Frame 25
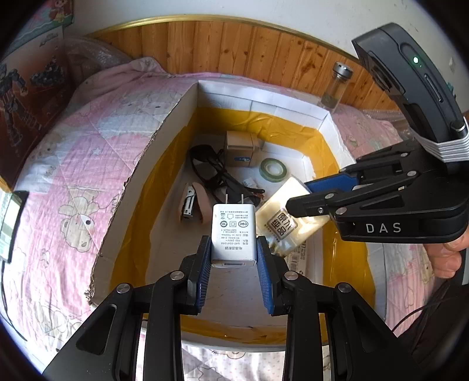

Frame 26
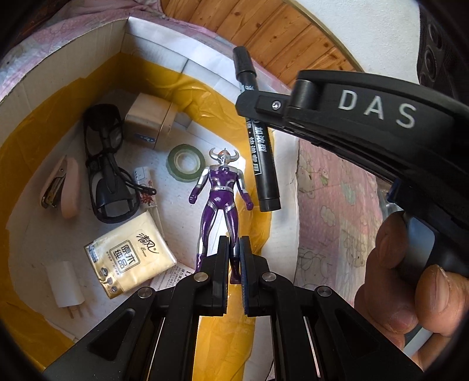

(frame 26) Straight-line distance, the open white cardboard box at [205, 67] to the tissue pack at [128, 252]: 18 cm.
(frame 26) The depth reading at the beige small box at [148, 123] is 16 cm.
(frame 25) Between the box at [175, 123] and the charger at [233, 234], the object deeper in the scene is the box.
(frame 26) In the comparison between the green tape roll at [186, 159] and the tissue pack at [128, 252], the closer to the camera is the tissue pack.
